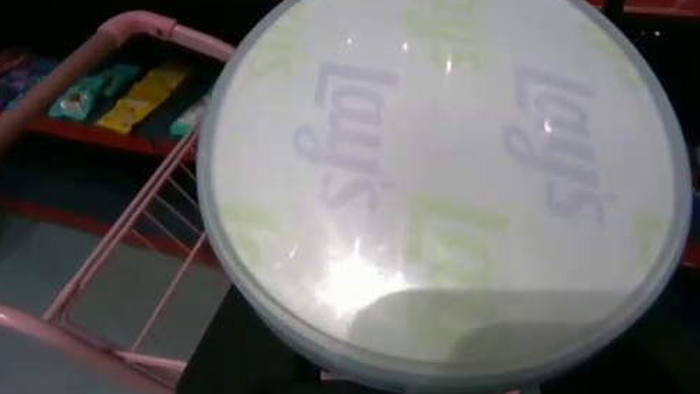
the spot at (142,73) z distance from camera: 1.21 m
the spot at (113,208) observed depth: 1.58 m
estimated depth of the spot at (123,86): 1.19 m
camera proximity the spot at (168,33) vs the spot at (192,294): The spot at (168,33)
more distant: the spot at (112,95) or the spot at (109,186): The spot at (109,186)
